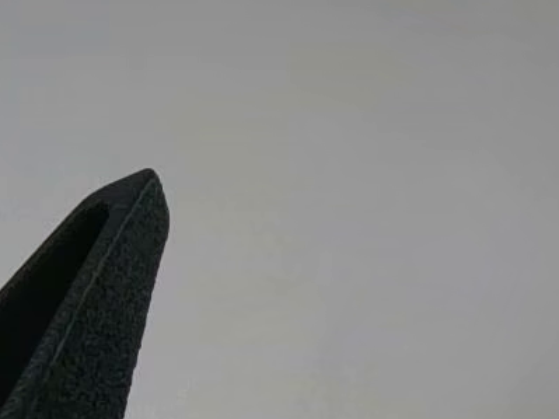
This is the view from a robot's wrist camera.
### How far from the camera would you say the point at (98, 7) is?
around 16.4 inches

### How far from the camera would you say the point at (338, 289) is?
around 11.2 inches

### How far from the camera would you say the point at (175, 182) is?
around 12.9 inches

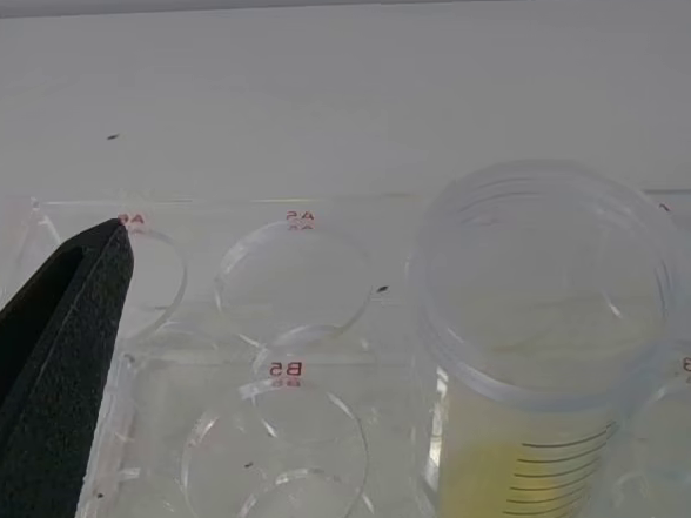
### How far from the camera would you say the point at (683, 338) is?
around 8.7 inches

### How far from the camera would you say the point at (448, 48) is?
around 12.2 inches

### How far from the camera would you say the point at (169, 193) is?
around 10.7 inches

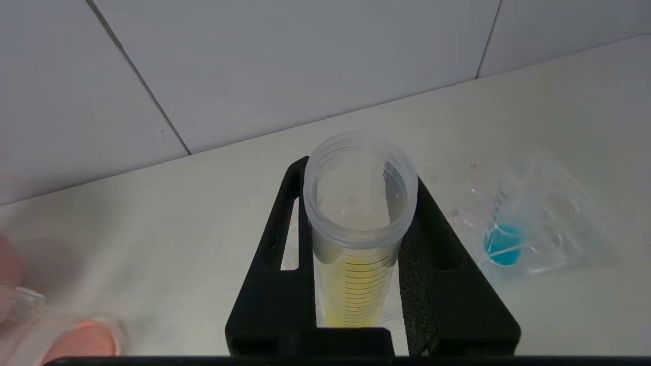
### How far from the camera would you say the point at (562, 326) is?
around 10.6 inches

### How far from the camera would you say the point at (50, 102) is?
around 12.8 inches

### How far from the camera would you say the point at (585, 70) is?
around 17.4 inches

